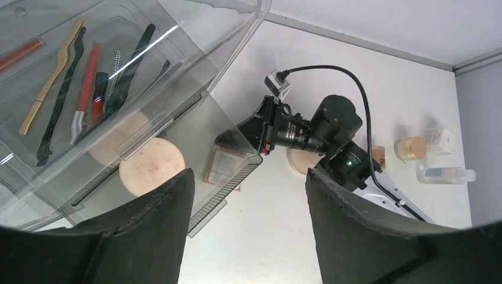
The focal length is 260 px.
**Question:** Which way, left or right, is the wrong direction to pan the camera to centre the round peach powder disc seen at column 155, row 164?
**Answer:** right

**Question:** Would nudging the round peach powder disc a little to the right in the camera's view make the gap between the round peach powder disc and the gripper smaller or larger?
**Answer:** smaller

